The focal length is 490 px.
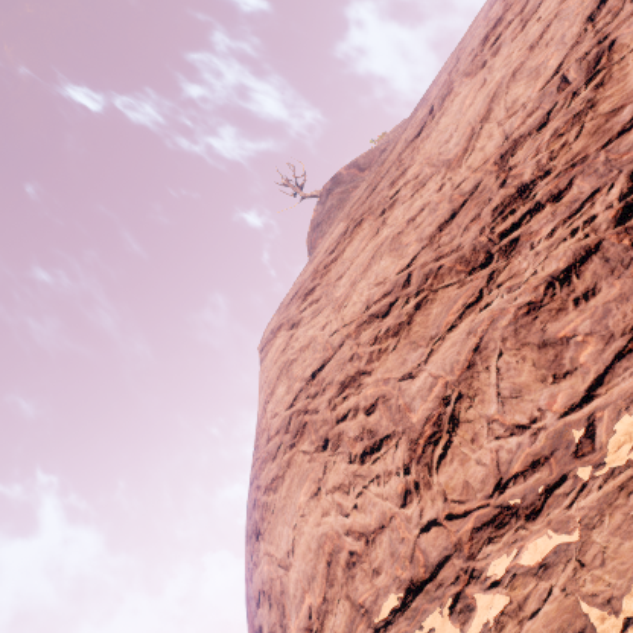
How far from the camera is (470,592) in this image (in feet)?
9.36

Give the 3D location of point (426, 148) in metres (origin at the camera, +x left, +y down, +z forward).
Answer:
(-2.15, -3.18, 9.71)

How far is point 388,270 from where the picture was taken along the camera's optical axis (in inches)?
314

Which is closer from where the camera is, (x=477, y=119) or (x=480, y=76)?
(x=477, y=119)

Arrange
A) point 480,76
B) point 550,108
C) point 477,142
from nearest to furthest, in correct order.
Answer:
point 550,108, point 477,142, point 480,76

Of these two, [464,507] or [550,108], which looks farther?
[550,108]

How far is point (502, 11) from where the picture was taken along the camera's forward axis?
948 centimetres

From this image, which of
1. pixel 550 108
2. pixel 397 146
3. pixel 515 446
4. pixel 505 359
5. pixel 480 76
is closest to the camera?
pixel 515 446

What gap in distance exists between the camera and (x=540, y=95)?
664 centimetres

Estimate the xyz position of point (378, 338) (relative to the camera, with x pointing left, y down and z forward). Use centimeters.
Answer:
(-88, 33, 680)

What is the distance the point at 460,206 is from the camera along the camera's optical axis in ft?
23.1

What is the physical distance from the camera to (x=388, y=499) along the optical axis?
4695mm

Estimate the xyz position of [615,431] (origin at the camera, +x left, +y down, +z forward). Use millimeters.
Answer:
(-1726, 663, 2685)

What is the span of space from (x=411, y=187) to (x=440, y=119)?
5.67 feet

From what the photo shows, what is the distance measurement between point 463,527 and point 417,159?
789 cm

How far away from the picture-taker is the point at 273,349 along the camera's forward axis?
11360mm

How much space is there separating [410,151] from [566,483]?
895cm

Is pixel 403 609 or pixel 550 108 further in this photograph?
pixel 550 108

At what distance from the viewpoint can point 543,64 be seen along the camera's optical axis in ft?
23.1

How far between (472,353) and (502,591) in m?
2.37

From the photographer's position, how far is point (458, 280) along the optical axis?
228 inches

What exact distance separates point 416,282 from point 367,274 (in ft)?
6.32

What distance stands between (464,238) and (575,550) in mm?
4645
